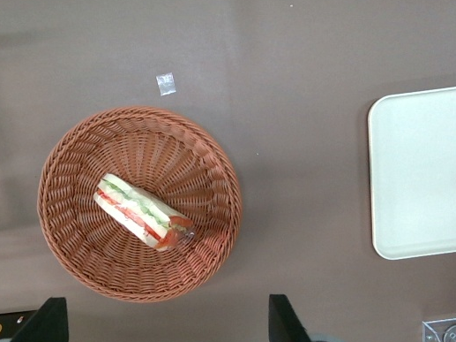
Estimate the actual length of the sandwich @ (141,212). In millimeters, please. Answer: 149 mm end to end.
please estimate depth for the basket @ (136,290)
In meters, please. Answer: I'd estimate 0.529 m.
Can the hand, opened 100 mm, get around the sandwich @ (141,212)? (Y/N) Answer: Y
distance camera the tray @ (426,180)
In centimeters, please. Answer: Close to 54.1 cm.
